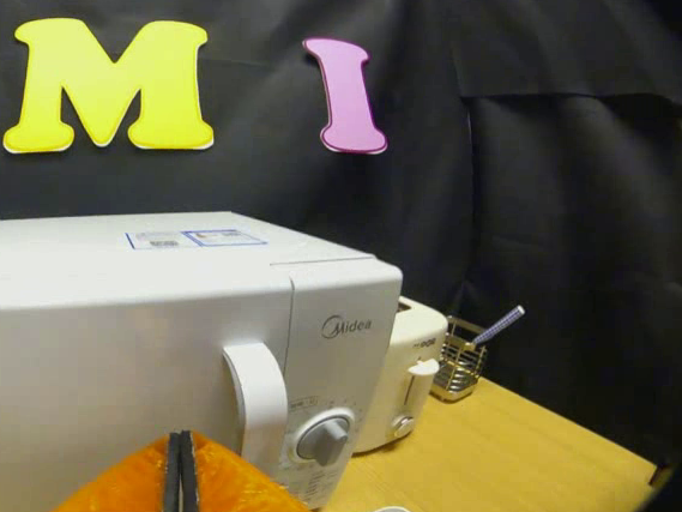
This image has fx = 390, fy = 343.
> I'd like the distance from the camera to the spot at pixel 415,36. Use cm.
About 85.7 centimeters.
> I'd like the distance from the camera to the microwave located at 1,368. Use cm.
About 9.3 centimeters.
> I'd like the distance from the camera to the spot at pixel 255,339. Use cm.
About 15.7 centimeters.
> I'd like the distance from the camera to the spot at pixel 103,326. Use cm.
About 11.6 centimeters.
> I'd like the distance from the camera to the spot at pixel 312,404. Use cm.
About 19.1 centimeters.
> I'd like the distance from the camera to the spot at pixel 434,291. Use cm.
About 93.9 centimeters.
